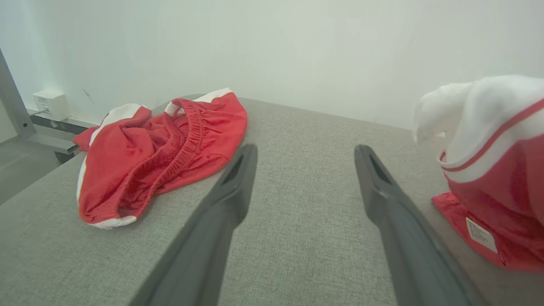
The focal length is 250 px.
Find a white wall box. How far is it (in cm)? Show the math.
Location: (51, 103)
Edge pixels: (46, 89), (56, 120)
Span in pixels = sqrt((56 - 46)^2 + (120 - 89)^2) = 33 px
Physical span ≈ 10.9 cm
Depth = focal length * physical span / span in pixels = 250 * 10.9 / 33 = 82.6 cm
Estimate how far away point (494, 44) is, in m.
0.54
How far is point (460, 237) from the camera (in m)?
0.24
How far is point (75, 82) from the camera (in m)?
0.77
